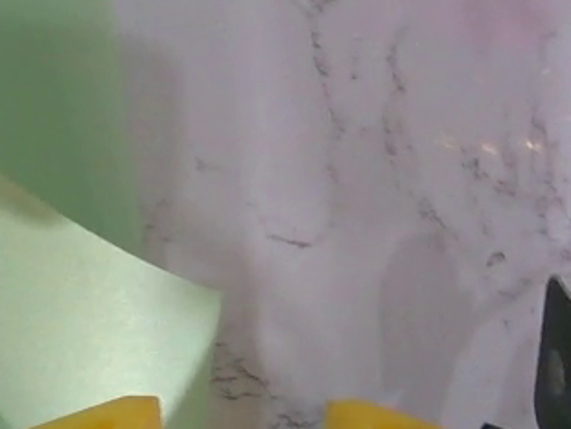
1. Depth of the spot at pixel x=354, y=89 from the viewer, in cm? Round it.
20
2. I'd like the distance from the camera to the spot at pixel x=271, y=122. (in cm) Round it.
18
3. distance camera the spot at pixel x=498, y=323
(in cm) Round it.
29
4. distance camera the spot at pixel x=72, y=153
(in cm) Round it.
14
5. Of the spot at pixel x=69, y=155 and the spot at pixel x=542, y=35, which sits deeper in the scene?
spot at pixel x=542, y=35
6. The spot at pixel x=559, y=181 is less than 73 cm from camera, true? (Y/N)
Y.
